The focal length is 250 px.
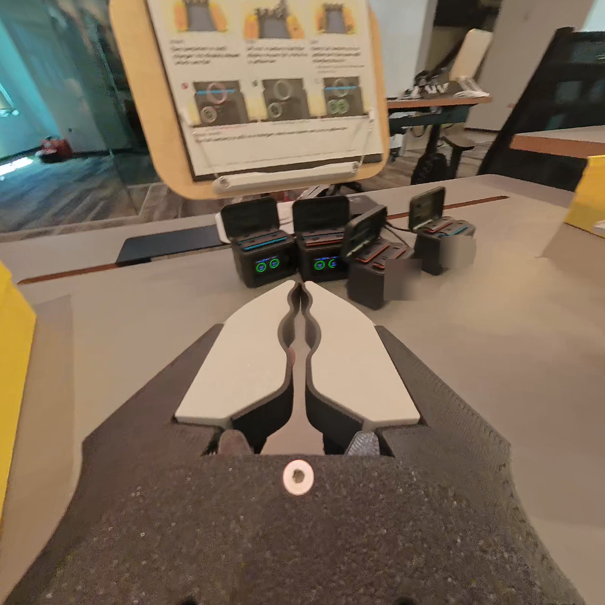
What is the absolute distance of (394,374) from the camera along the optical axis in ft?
0.25

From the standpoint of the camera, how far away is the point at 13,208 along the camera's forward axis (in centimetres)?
277.4

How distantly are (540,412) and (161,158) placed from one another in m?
0.46

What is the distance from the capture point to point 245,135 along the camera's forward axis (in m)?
0.34

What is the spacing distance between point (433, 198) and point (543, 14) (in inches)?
298.24

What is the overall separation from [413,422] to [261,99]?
410 millimetres

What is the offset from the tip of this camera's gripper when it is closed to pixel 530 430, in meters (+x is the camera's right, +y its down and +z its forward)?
(0.164, 0.101, 0.037)

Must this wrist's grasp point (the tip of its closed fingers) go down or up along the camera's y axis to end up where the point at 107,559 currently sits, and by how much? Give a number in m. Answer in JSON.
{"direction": "down", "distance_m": 0.049}

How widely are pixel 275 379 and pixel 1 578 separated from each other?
199 millimetres

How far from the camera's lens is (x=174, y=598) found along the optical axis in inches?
1.42

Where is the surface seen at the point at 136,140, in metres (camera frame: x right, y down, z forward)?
(-3.008, -2.934, 4.594)

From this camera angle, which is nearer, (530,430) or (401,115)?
(530,430)

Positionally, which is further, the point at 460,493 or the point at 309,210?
the point at 309,210

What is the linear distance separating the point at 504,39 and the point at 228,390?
818.7cm

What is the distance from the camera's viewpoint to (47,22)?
3.79 metres

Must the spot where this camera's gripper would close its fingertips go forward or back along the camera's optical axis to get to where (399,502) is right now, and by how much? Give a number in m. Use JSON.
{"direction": "back", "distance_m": 0.098}

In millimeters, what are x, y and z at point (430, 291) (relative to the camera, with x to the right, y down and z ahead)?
(157, -13, 311)

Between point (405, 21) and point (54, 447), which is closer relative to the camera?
point (54, 447)

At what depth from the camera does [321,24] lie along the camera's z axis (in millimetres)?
339

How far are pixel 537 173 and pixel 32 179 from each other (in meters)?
5.84

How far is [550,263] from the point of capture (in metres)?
0.35

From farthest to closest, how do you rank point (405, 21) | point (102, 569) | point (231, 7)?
point (405, 21), point (231, 7), point (102, 569)

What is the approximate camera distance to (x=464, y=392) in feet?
0.68

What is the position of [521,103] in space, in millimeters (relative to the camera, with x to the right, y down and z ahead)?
(734, -667, 852)

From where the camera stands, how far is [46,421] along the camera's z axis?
0.20 meters

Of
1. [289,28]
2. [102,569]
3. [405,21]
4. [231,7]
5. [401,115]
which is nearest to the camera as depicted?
[102,569]

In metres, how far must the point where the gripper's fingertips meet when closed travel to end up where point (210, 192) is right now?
0.27
